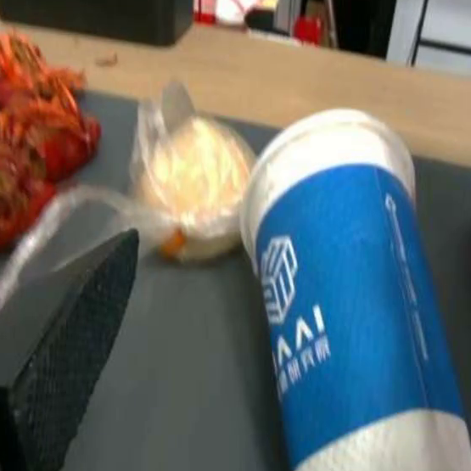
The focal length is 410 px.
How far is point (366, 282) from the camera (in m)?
0.156
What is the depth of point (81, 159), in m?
0.303
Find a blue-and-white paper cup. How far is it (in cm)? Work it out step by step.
Location: (350, 300)
Endpoints: (269, 334), (436, 300)
Apparent size = √((436 − 269)² + (334 − 300)²) = 170 px
Actual size ≈ 6.8 cm
Depth = focal length × actual size ÷ apparent size = 410 × 6.8 ÷ 170 = 16.4 cm
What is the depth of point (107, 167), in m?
0.313
